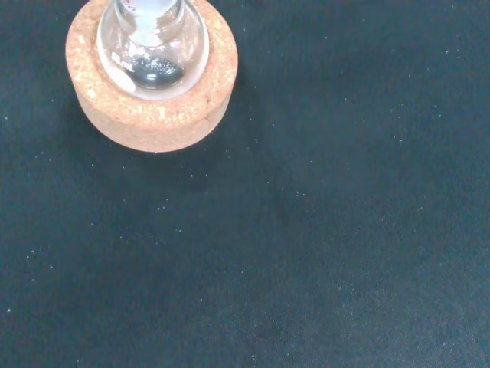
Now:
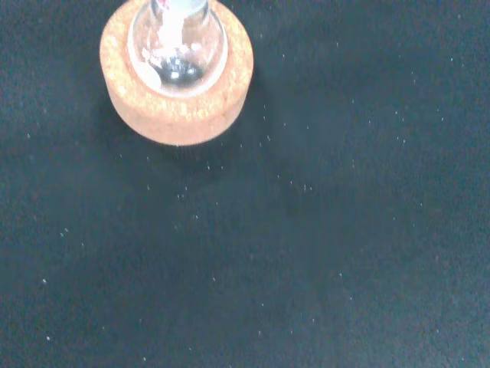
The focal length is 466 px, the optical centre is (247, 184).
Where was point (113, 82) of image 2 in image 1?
[81, 84]
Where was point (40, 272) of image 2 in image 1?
[4, 301]
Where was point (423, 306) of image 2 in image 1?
[427, 318]
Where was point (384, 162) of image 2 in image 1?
[381, 163]
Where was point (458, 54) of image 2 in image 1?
[453, 46]
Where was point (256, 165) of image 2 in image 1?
[244, 172]
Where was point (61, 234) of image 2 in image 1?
[27, 257]
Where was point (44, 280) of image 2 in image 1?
[8, 310]
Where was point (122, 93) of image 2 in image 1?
[91, 97]
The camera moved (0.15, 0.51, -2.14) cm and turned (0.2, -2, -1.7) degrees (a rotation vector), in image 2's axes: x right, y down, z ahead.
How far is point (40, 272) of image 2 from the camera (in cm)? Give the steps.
In image 1: (4, 301)
Lens distortion: small
With the camera's turn undone = (4, 301) rotated by (-0.2, 2, 1.7) degrees = (21, 294)
Disparity in y = 294 - 272 = 22 px
Pixels from centre = 294 - 184 = 110 px
Depth = (focal length · move down - pixels from centre · move ahead) / disparity = (466 · 0.51 - 110 · (-2.14)) / 22 = (237.66 - (-235.4)) / 22 = 473.06 / 22 = 21.5 cm
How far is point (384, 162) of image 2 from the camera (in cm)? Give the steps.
In image 1: (381, 163)
Lens distortion: small
With the camera's turn undone = (381, 163) rotated by (-0.2, 2, 1.7) degrees = (399, 169)
Disparity in x = 399 - 384 = 15 px
Pixels from centre = 399 - 247 = 152 px
Depth = (focal length · move right - pixels from centre · move ahead) / disparity = (466 · 0.15 - 152 · (-2.14)) / 15 = (69.9 - (-325.28)) / 15 = 395.18 / 15 = 26.3 cm
